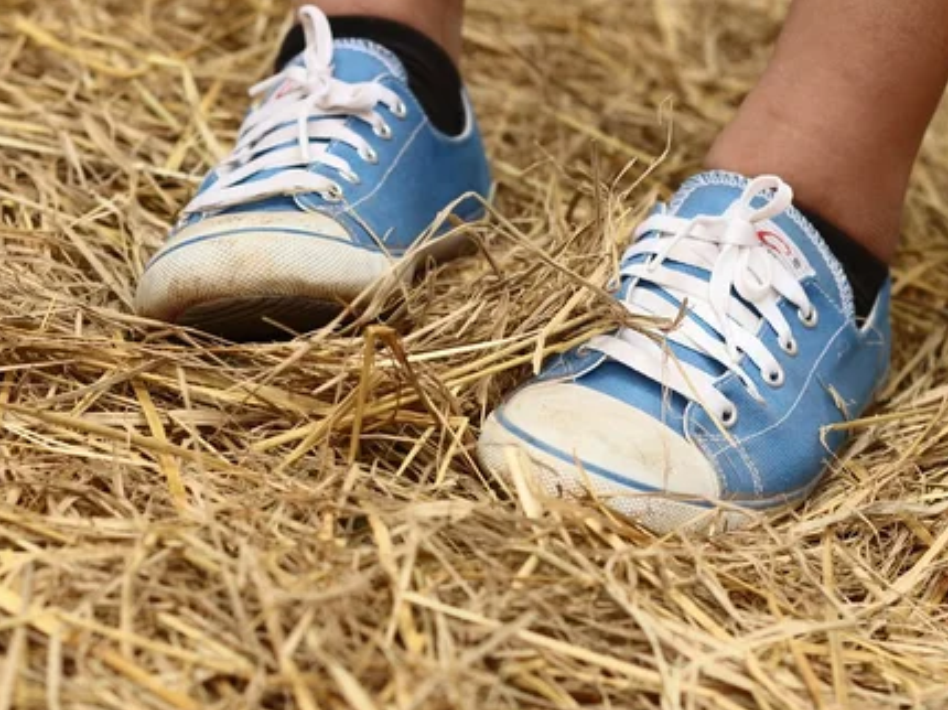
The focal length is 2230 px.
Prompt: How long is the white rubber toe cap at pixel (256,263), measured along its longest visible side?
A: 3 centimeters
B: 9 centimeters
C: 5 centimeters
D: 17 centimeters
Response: B: 9 centimeters

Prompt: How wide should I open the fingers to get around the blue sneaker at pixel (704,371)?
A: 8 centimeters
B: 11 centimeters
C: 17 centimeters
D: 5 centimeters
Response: B: 11 centimeters

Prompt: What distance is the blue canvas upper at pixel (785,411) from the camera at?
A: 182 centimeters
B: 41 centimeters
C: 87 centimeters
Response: C: 87 centimeters

